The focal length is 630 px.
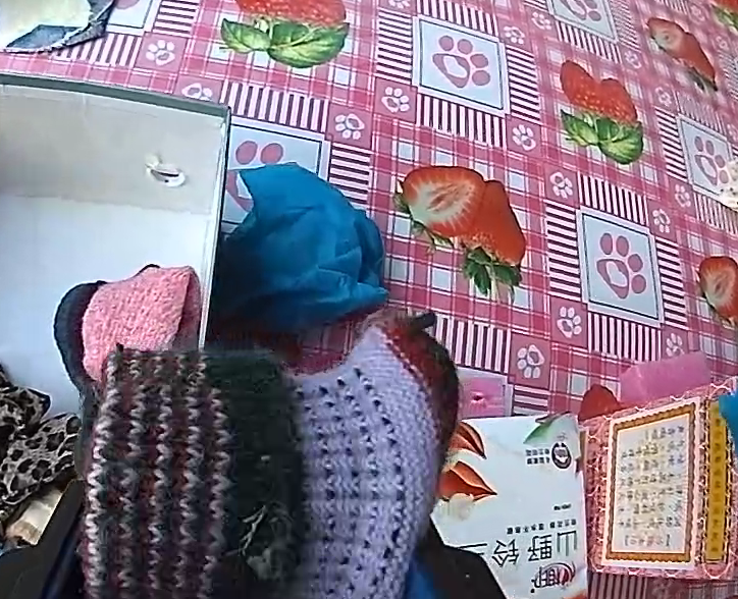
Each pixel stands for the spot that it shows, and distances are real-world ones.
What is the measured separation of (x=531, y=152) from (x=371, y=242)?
0.531 ft

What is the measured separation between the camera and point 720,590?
1.170ft

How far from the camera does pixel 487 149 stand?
40.1 cm

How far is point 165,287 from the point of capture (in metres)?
0.252

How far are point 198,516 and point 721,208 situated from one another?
1.683ft

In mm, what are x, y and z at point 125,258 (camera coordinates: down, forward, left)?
(-22, 305, 124)

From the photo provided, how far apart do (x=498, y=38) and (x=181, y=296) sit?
1.065 feet

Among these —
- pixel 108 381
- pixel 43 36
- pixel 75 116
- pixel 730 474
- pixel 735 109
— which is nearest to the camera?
pixel 108 381

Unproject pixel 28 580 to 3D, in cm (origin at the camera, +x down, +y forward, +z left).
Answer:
(4.1, 7.4, 4.8)

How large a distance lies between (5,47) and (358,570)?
0.377m

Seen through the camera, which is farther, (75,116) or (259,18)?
(259,18)

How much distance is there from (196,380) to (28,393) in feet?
0.624

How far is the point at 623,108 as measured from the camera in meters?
0.459

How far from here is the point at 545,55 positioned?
45.0 cm

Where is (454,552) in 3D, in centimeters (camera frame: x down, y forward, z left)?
(4.1, 9.7, -1.5)

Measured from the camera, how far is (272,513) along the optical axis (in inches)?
3.51

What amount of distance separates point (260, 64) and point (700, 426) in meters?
0.316

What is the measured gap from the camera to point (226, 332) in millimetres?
303

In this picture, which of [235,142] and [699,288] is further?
[699,288]

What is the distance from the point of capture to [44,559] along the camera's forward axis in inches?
3.05

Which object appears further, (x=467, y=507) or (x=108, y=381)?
(x=467, y=507)

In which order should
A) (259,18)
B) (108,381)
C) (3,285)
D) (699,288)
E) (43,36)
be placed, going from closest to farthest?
(108,381) < (3,285) < (43,36) < (259,18) < (699,288)

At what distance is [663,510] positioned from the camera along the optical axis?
9.24 inches
